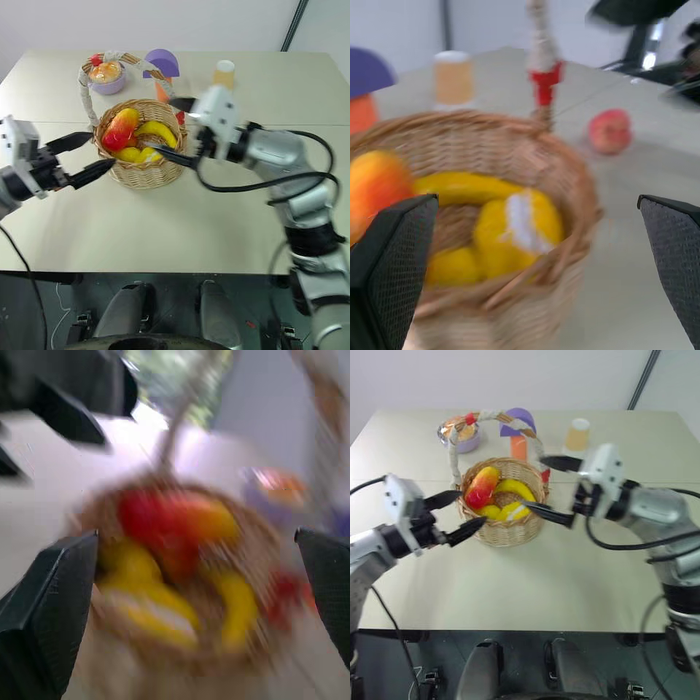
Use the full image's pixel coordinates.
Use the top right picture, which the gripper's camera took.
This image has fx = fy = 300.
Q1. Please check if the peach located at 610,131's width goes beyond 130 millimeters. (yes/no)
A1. No.

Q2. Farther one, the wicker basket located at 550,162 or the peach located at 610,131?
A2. The more distant is the peach.

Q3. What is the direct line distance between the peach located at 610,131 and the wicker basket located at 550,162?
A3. Estimated: 17.7 centimeters.

